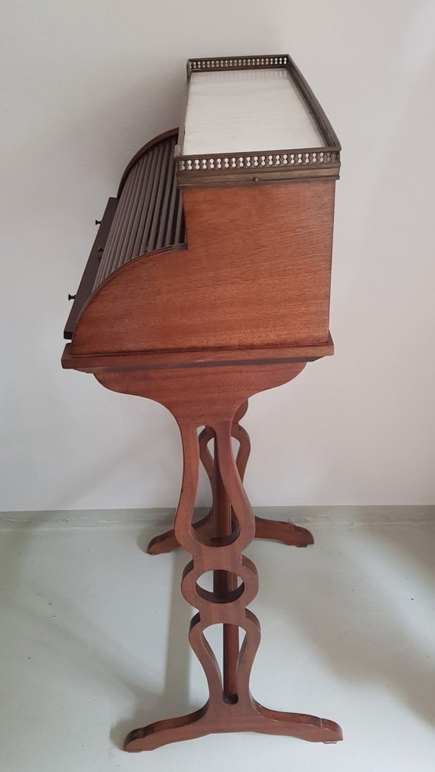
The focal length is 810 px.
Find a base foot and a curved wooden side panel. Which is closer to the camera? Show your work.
Base foot: at (233, 725), depth ~ 182.7 cm
Curved wooden side panel: at (225, 276), depth ~ 127.8 cm
Compare the depths: 127.8 < 182.7
Answer: curved wooden side panel
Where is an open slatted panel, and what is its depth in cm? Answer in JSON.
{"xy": [146, 210], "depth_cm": 150.3}
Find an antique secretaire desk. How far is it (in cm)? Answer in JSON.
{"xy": [216, 330], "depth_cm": 132.5}
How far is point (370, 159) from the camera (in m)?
1.812
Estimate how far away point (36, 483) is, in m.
2.391
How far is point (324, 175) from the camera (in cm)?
119.9
